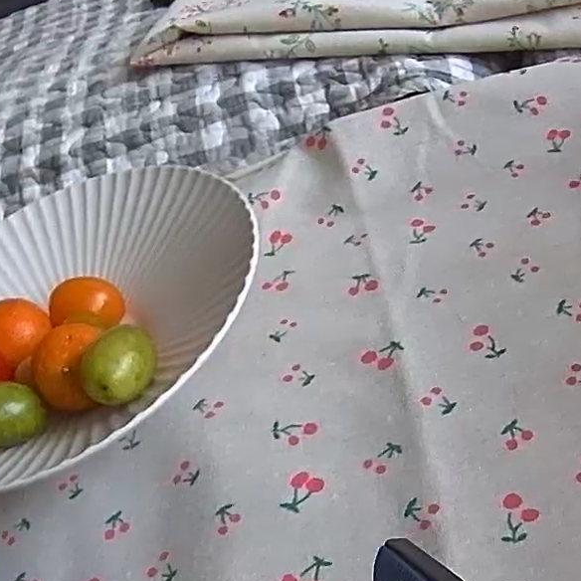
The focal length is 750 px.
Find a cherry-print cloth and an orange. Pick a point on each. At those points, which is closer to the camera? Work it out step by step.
Cherry-print cloth: at (560, 326), depth ≈ 25.7 cm
Orange: at (58, 357), depth ≈ 30.1 cm
Compare the depths: 25.7 < 30.1
Answer: cherry-print cloth
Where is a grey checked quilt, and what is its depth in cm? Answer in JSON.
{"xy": [24, 106], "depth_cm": 51.2}
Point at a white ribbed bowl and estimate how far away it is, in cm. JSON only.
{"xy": [173, 236], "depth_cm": 36.6}
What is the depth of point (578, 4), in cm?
35.0
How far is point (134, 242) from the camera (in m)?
0.386
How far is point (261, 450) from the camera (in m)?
0.282
